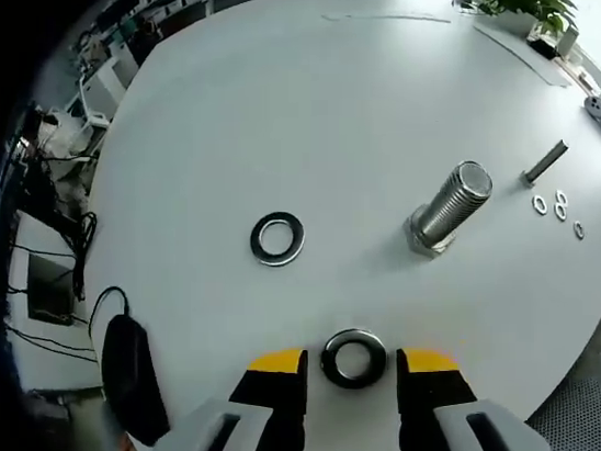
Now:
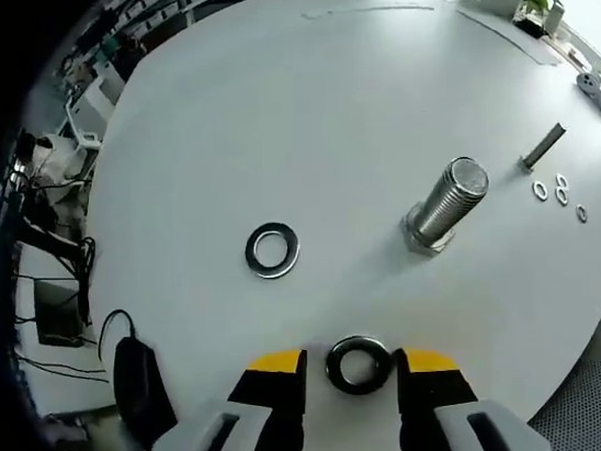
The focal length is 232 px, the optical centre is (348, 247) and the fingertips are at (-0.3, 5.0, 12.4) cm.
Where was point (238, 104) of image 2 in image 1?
[255, 99]
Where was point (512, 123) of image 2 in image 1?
[517, 138]
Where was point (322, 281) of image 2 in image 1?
[324, 273]
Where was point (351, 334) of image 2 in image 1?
[348, 327]
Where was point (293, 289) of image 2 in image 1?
[296, 278]
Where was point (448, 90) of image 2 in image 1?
[459, 102]
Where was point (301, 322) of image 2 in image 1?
[301, 313]
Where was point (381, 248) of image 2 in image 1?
[383, 246]
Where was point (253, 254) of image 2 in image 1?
[258, 241]
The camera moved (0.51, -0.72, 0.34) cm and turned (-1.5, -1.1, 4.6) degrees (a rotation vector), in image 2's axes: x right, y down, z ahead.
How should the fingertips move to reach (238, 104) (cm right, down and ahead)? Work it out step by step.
Same point in image 1: (255, 99)
Lens distortion: too large to triangulate
Estimated depth ≈ 18.1 cm
Right of the camera ≈ -11.0 cm
Down from the camera ≈ -14.3 cm
Offset = (right, down, depth) - fingertips = (-11.0, -14.3, 18.1) - (-0.3, 5.0, 12.4) = (-10.7, -19.3, 5.7) cm
Would closing now pinch that exact spot? no
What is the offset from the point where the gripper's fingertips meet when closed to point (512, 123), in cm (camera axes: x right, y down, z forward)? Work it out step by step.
Same point in image 1: (517, 138)
Lens distortion: too large to triangulate
Estimated depth ≈ 17.1 cm
Right of the camera ≈ 17.2 cm
Down from the camera ≈ -12.9 cm
Offset = (right, down, depth) - fingertips = (17.2, -12.9, 17.1) - (-0.3, 5.0, 12.4) = (17.5, -17.9, 4.7) cm
Would closing now pinch that exact spot? no
